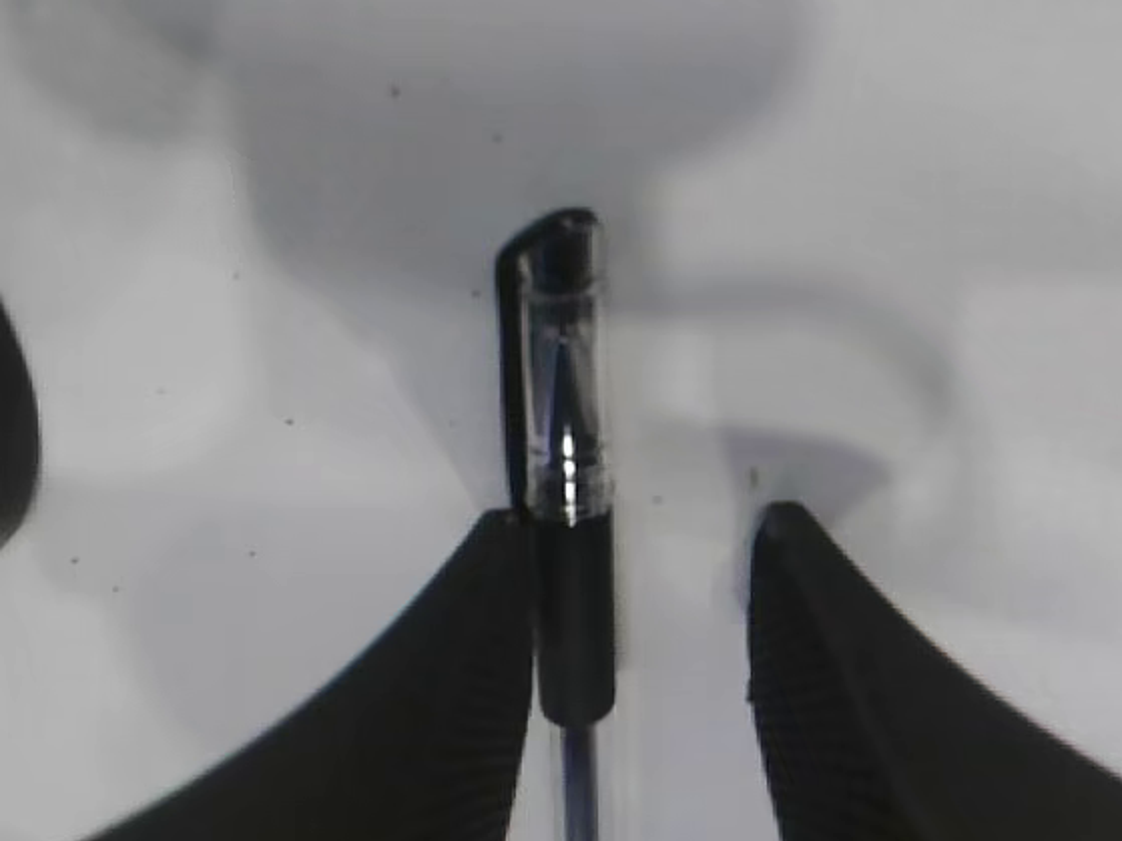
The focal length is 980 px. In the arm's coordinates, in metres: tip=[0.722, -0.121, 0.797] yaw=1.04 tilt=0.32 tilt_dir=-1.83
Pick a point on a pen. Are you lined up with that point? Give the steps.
Pen: at (561, 490)
Where the gripper would land: (636, 534)
Gap right in the picture ≈ -0.007 m
Gap up in the picture ≈ 0.011 m
Picture right, in the arm's axes = (cos(yaw), sin(yaw)) = (cos(1.04), sin(1.04)) = (0.506, 0.862)
Picture up, in the arm's axes = (-sin(yaw), cos(yaw)) = (-0.862, 0.506)
Move = gap right · picture right + gap up · picture up = -0.007 · (0.506, 0.862) + 0.011 · (-0.862, 0.506) = (-0.013, 0.000) m
Goal = tip + move = (0.722, -0.121) + (-0.013, 0.000) = (0.709, -0.121) m
Distance to move = √((-0.013)² + 0.000²) = 0.013 m
Lined up (within 0.02 m)? 0.013 < 0.02, so yes
